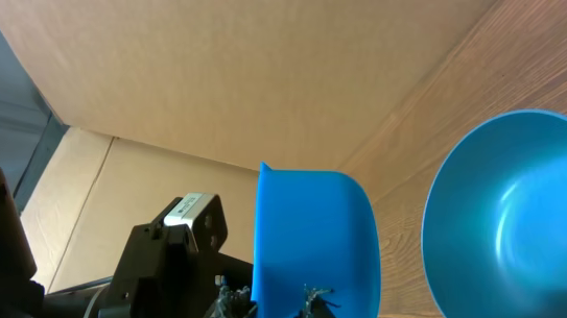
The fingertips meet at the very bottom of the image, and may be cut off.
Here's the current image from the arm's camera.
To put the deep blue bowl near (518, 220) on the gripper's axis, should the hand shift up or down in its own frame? down
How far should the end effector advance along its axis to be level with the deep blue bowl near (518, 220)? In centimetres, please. 18.0
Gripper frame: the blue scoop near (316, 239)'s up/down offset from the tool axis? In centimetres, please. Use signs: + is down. -0.4
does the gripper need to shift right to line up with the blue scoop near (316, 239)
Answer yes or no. Yes.
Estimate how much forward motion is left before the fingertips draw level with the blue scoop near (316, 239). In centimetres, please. 3.0
